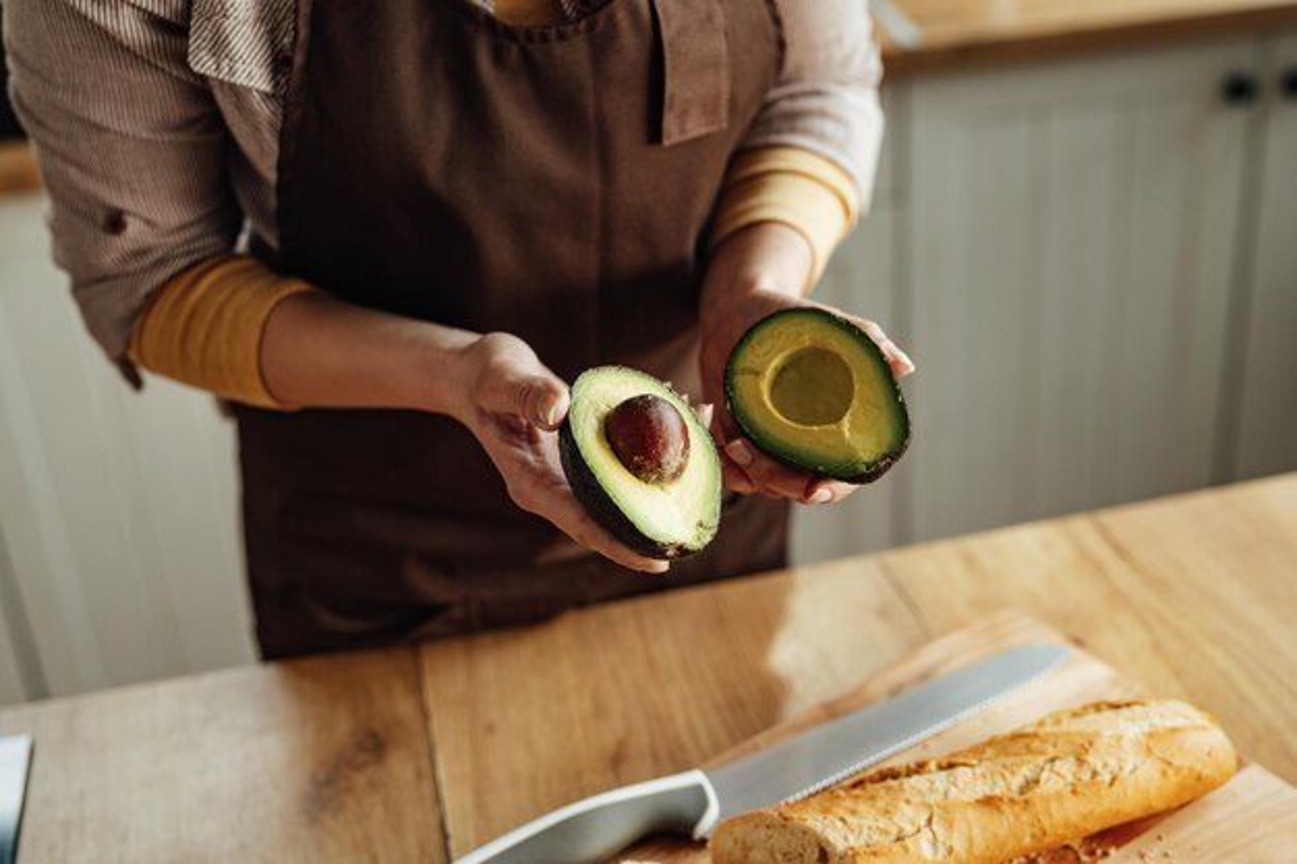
[request] hey which is further back, the yellow cuff at column 214, row 328 or the avocado half at column 626, row 492
Use a full sentence.
[reply] Depth comparison of the yellow cuff at column 214, row 328 and the avocado half at column 626, row 492: the farther is the yellow cuff.
[request] At what distance from the camera does pixel column 436, row 243 appear? Use a full sentence.
[reply] From where the picture was taken, pixel column 436, row 243 is about 116.9 centimeters away.
[request] From the serrated knife blade at column 873, row 732, how far is the avocado half at column 626, row 492? Use a full sentence.
[reply] A straight line from the serrated knife blade at column 873, row 732 to the avocado half at column 626, row 492 would be 18.7 centimeters long.
[request] Please tell me whether the serrated knife blade at column 873, row 732 or pixel column 318, row 510 is farther from the camera. Use a full sentence.
[reply] For the serrated knife blade at column 873, row 732 versus pixel column 318, row 510, the deeper object is pixel column 318, row 510.
[request] Let me know the depth of pixel column 616, row 512. Use a full sentence.
[reply] From where the picture was taken, pixel column 616, row 512 is about 98.9 centimeters away.
[request] Could you estimate how far pixel column 612, row 504 is from the camera? Use a full sentence.
[reply] The estimated depth of pixel column 612, row 504 from the camera is 99.0 centimeters.
